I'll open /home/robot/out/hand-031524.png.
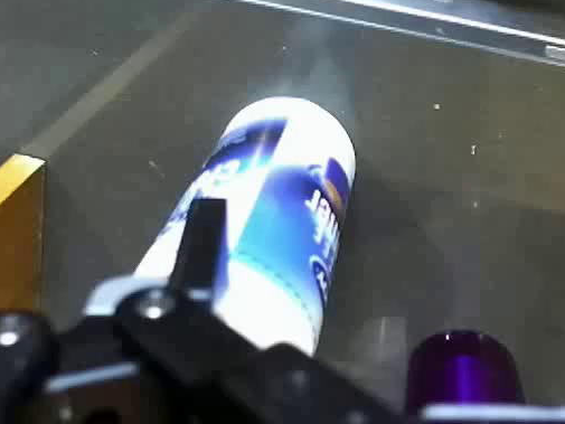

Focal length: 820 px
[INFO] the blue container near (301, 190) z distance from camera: 36 centimeters
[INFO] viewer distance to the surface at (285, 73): 44 centimeters
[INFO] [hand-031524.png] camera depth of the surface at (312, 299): 31 centimeters
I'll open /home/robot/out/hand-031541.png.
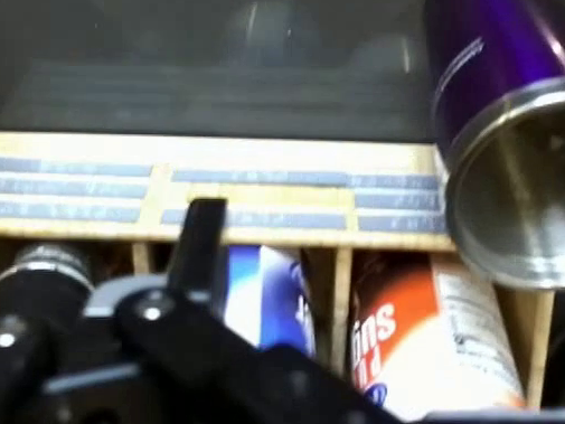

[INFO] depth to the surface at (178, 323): 11 centimeters
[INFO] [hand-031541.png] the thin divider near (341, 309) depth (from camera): 41 centimeters
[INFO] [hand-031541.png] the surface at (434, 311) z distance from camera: 38 centimeters
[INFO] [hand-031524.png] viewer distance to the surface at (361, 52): 43 centimeters
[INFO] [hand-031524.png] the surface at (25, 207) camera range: 48 centimeters
